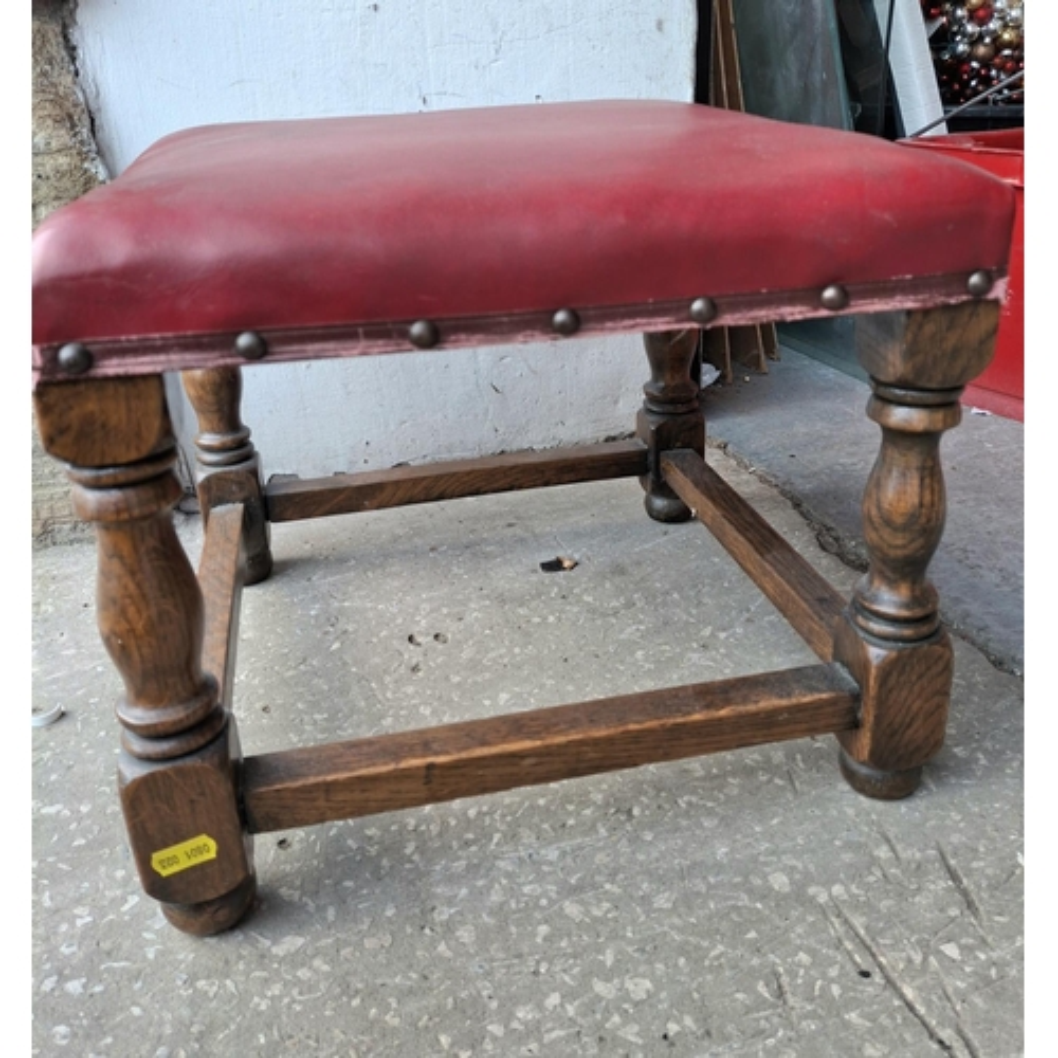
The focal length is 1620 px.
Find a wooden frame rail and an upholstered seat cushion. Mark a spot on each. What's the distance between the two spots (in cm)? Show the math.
Wooden frame rail: pixel (542, 745), depth ≈ 76.2 cm
Upholstered seat cushion: pixel (500, 221), depth ≈ 66.8 cm
Gap in the image plane ≈ 23.0 cm
Depth gap = 76.2 - 66.8 = 9.4 cm
Straight-line distance = √(gap in the image plane² + depth gap²) = √(23.0² + 9.4²) = 24.8 cm
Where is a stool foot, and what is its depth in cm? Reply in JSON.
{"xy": [214, 910], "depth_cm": 75.7}
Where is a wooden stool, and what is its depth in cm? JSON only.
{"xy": [491, 280], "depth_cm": 67.2}
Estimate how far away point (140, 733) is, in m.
0.727
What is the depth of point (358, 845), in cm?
81.8
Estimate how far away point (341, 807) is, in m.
0.755
